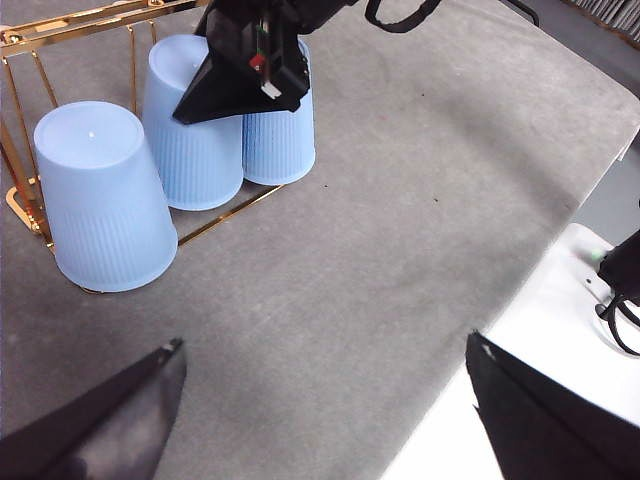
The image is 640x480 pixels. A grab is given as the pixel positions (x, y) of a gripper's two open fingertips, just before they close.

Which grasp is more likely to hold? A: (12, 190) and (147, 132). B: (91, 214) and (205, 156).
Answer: A

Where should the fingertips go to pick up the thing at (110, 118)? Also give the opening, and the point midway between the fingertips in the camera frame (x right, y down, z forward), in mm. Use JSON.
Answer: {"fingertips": [[20, 192], [175, 173]], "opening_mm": 85, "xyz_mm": [-136, -35, 276]}

